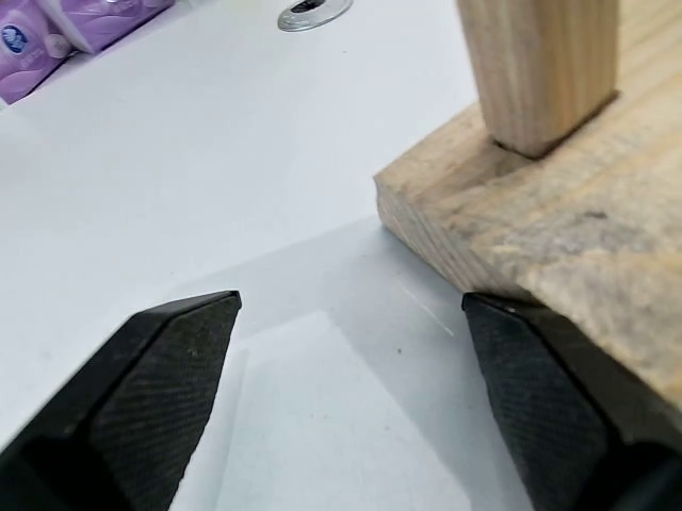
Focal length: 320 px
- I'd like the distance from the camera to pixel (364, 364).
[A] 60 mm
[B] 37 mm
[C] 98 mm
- C
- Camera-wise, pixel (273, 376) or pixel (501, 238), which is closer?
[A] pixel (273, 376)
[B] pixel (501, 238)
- B
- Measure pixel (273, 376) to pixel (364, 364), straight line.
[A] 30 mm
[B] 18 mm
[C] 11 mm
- A
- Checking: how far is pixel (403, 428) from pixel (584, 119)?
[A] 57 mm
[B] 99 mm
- B
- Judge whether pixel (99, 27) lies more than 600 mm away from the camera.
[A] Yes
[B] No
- B
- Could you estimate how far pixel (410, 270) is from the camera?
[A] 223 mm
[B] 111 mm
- B
